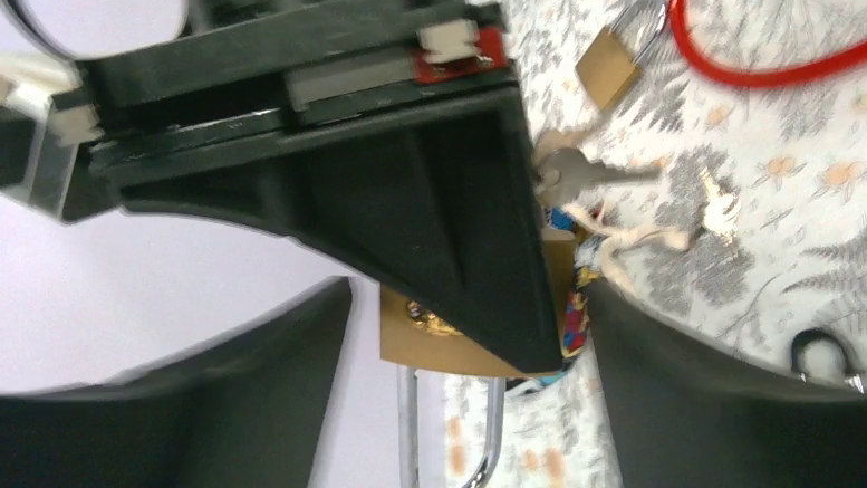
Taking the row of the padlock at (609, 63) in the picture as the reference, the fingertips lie below it.
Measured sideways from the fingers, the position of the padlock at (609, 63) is 0.12 m right.
